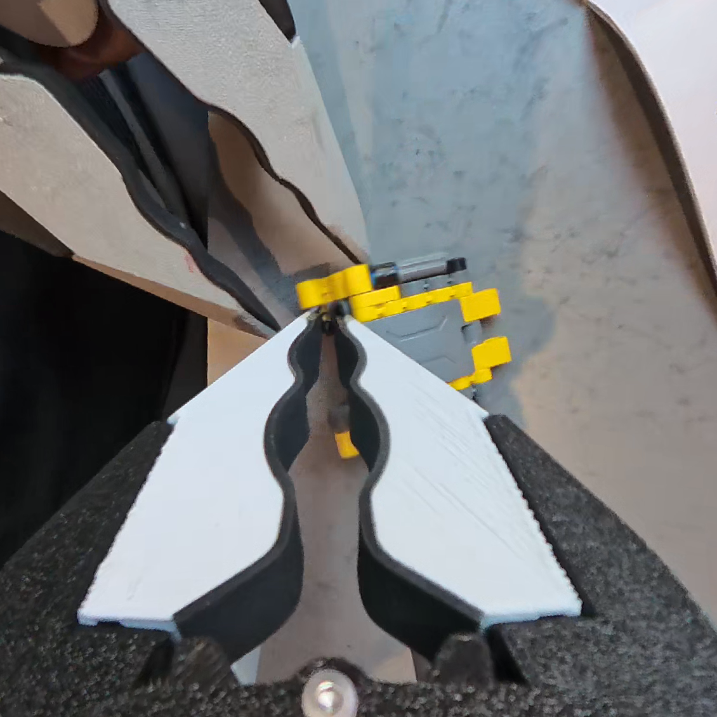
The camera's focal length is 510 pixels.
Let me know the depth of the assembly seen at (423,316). around 15.4 cm
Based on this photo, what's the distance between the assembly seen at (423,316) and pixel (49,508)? around 22.2 cm
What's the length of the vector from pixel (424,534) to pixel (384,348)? around 5.4 cm
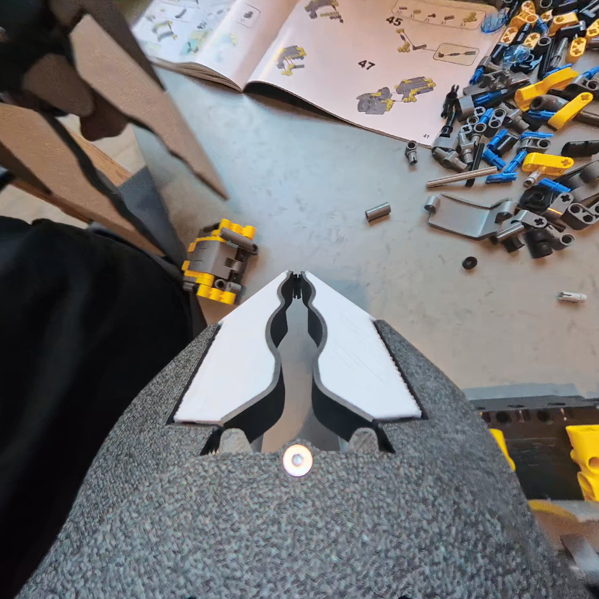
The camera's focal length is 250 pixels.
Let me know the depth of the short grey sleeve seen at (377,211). around 17.6 cm
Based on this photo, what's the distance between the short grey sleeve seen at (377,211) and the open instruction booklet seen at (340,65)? around 13.7 cm
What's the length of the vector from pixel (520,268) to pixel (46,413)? around 32.2 cm
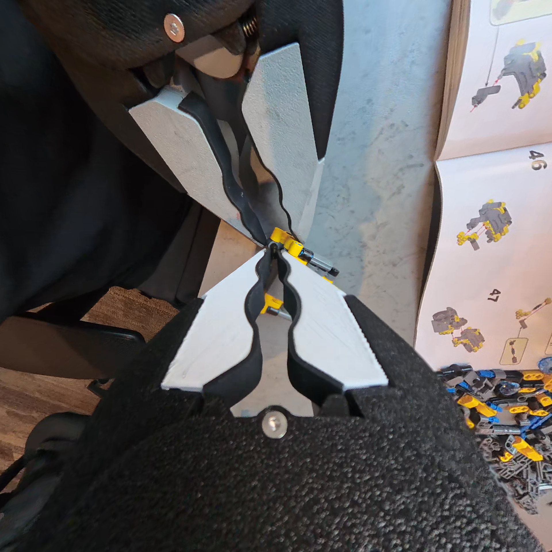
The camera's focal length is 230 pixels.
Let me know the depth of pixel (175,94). around 9.4 cm
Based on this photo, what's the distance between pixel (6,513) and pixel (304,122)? around 111.4 cm
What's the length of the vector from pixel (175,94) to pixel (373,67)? around 11.0 cm
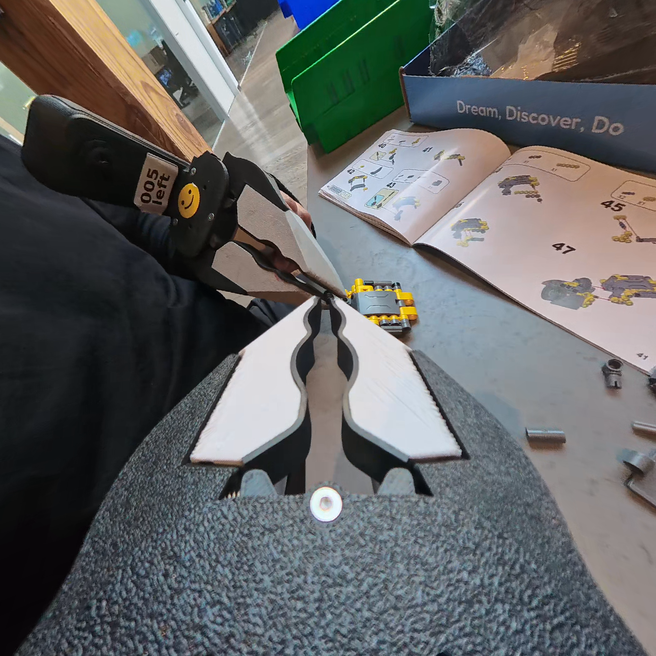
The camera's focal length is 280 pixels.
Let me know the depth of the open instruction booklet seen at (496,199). around 22.7 cm
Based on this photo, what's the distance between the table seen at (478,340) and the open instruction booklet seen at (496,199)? around 12.5 cm
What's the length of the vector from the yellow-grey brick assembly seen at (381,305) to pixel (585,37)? around 24.0 cm
